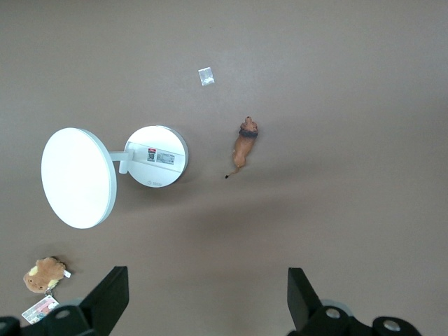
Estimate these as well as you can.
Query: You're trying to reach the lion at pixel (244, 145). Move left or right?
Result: Pretty sure it's right.
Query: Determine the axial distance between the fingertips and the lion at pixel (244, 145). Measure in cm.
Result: About 33.6 cm.
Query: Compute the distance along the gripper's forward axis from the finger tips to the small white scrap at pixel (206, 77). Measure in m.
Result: It's 0.366 m.
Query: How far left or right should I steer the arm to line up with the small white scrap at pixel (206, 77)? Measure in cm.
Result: I'd say 2.8 cm to the left.
